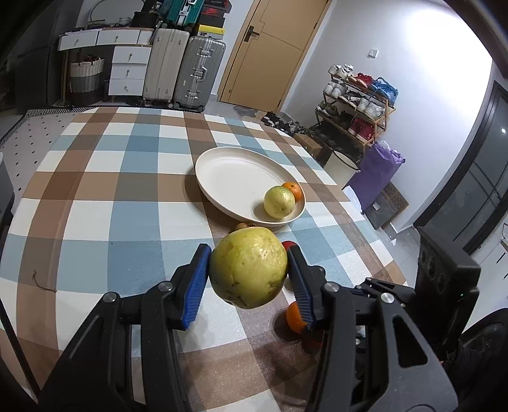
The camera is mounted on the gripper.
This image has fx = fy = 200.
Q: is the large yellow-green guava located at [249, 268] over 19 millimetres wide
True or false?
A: True
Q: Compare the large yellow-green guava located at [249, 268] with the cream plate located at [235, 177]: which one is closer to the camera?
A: The large yellow-green guava
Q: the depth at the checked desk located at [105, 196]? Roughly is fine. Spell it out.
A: Two hundred fifty-nine millimetres
